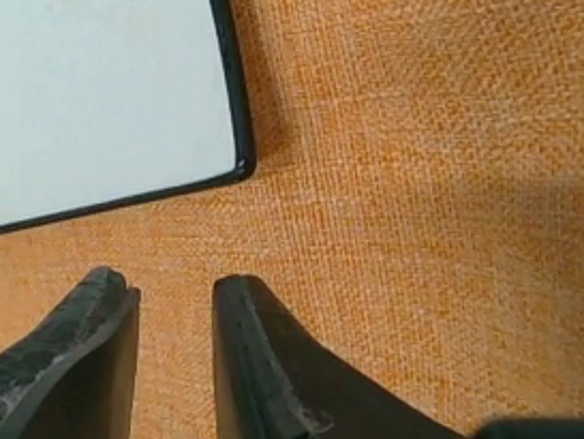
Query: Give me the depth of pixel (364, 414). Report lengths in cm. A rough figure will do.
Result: 8
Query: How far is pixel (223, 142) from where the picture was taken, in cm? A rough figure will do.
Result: 21
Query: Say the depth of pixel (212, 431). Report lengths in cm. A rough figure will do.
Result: 24
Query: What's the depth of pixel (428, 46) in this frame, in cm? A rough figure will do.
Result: 17
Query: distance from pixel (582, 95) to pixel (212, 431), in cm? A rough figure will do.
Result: 14
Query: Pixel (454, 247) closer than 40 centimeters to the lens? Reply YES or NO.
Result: YES
